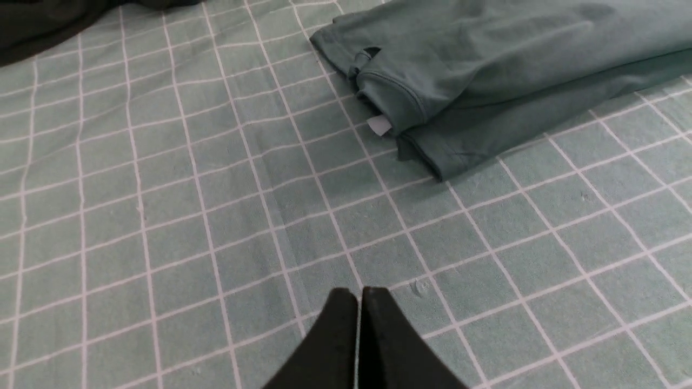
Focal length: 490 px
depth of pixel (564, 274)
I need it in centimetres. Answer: 32.9 cm from the camera.
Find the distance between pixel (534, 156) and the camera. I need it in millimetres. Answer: About 392 mm.
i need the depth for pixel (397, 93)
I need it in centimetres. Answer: 37.5 cm, roughly.
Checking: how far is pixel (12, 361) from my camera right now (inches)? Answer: 12.8 in.
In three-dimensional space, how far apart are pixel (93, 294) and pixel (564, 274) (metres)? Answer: Close to 0.330 m.
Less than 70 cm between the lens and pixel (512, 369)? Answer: yep
